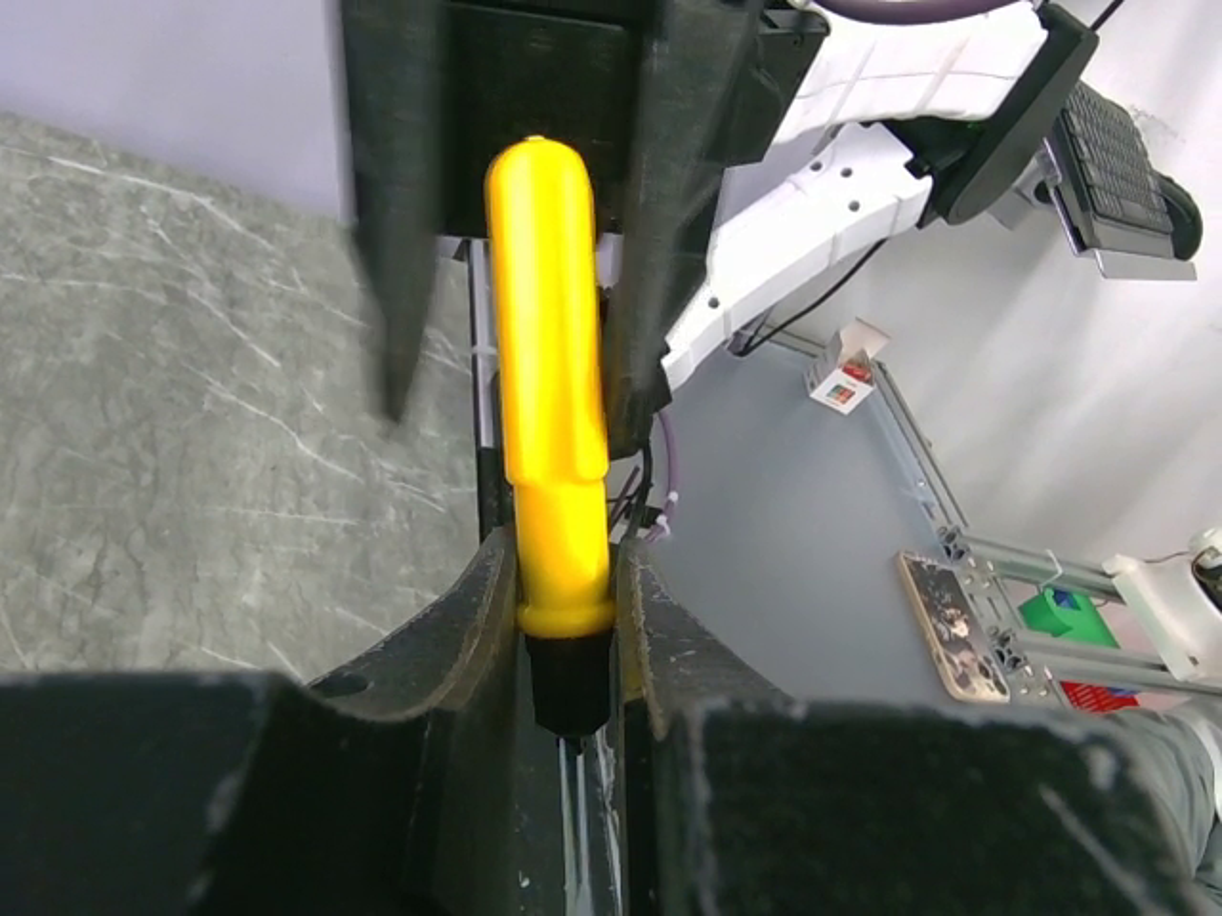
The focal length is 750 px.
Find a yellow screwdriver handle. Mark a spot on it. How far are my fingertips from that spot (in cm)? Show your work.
Where the fingertips would meet: pixel (578, 551), depth ≈ 14.9 cm
Yellow screwdriver handle: pixel (541, 199), depth ≈ 11.7 cm
Forward = object depth - fingertip depth = 11.7 - 14.9 = -3.2 cm
Right of the fingertips ≈ -0.5 cm
Down from the fingertips ≈ -5.9 cm
Distance = √(forward² + right² + down²) = √((-3.2)² + (-0.5)² + (-5.9)²) = 6.7 cm
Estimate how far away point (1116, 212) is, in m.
0.546
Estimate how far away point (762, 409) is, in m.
0.778
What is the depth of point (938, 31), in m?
0.331
